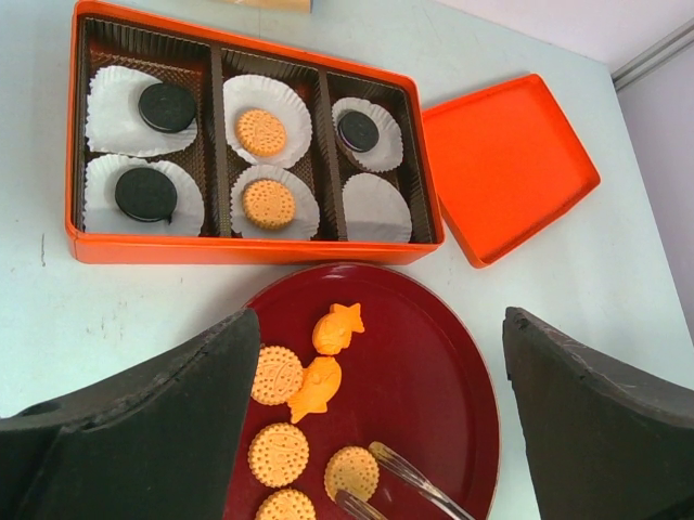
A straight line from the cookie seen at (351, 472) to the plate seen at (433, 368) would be 5.3 inches long.
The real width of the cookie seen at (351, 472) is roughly 1.9 inches.
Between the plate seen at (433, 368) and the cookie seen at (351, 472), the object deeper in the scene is the plate.
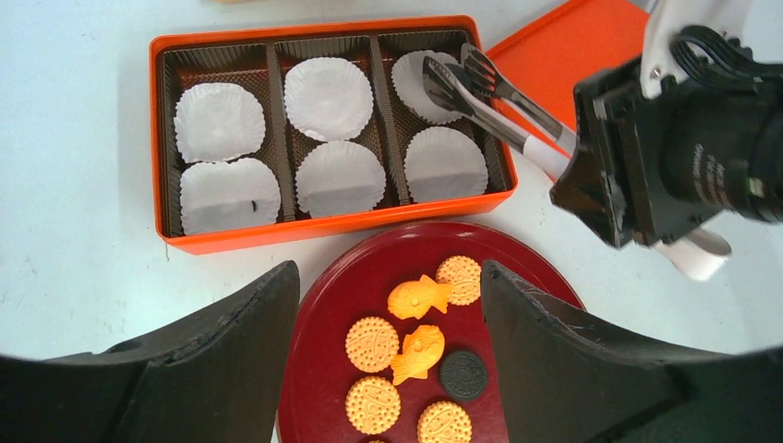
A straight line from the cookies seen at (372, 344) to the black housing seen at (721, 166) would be 11.1 inches long.
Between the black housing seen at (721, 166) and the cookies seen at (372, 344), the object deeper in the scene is the cookies.
